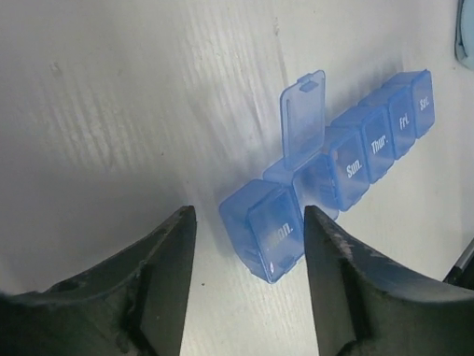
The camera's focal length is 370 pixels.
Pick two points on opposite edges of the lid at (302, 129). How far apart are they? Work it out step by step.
True size ≈ 3.8 cm
Edges: (302, 77), (302, 163)
Size in the image = 163 − 77 = 86 px
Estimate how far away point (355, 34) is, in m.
0.21
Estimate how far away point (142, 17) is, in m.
0.13
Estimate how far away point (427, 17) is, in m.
0.27
